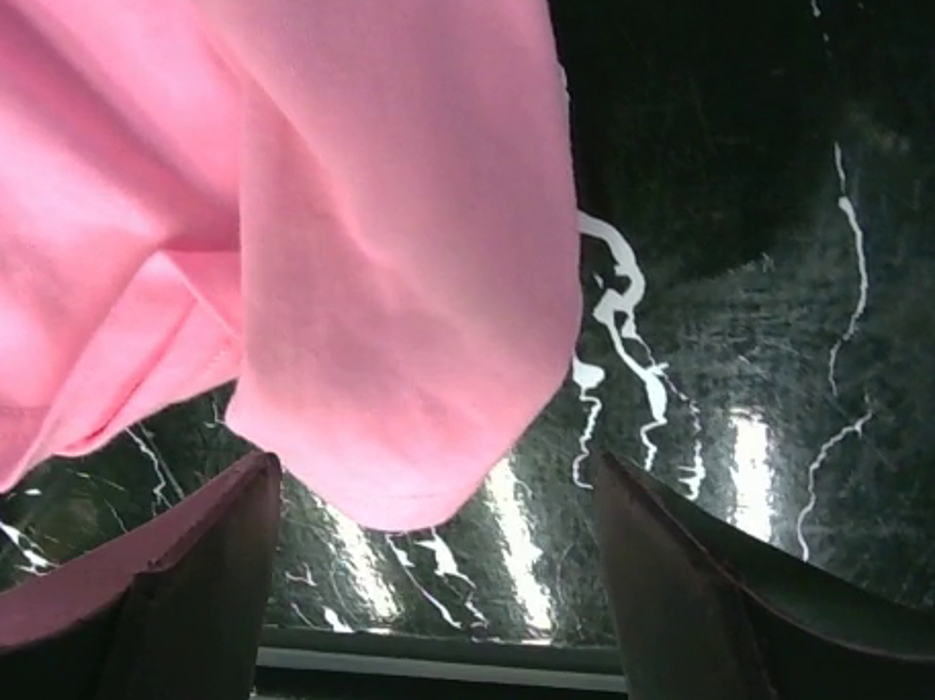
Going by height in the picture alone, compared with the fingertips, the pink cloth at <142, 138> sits higher.
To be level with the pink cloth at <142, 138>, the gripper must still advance 6cm.
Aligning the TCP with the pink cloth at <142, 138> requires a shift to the left.
